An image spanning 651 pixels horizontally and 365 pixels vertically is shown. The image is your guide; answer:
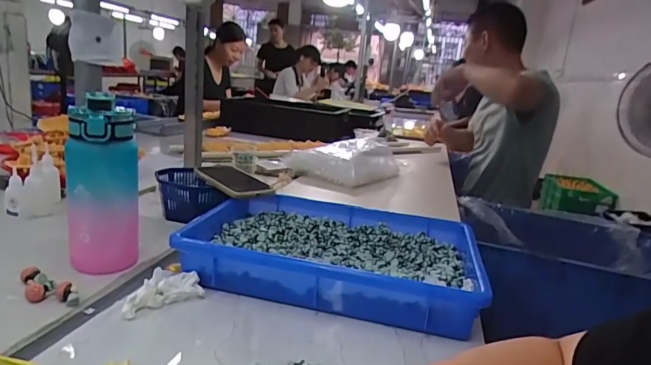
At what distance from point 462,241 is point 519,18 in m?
1.173

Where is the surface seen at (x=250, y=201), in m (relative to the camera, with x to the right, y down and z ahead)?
(-0.124, 0.031, 0.716)

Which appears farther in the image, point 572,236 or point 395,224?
point 572,236

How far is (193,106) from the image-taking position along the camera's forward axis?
101.5 centimetres

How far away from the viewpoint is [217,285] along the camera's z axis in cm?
52.0

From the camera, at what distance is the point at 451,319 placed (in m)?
0.465

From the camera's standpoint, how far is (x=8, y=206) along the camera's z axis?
0.664m

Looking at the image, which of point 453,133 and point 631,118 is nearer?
point 453,133

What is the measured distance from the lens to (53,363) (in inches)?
14.81

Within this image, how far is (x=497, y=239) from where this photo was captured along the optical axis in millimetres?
1198

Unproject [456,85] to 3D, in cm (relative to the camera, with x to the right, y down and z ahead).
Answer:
(40.1, -29.9, 132.9)

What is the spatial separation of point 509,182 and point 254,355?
1.268 metres

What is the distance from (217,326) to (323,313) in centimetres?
11.9

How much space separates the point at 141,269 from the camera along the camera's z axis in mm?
569

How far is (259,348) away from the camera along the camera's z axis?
424mm

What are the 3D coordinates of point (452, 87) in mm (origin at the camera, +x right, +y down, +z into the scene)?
(388, -288, 1319)

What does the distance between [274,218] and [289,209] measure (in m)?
0.032

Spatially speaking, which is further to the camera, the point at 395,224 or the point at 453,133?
the point at 453,133

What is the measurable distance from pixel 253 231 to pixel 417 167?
85.9cm

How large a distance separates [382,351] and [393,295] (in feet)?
0.191

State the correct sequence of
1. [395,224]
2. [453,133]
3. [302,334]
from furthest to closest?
[453,133]
[395,224]
[302,334]

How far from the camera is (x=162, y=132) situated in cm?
154.4

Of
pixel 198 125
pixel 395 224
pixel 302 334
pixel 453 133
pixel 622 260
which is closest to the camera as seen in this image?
pixel 302 334
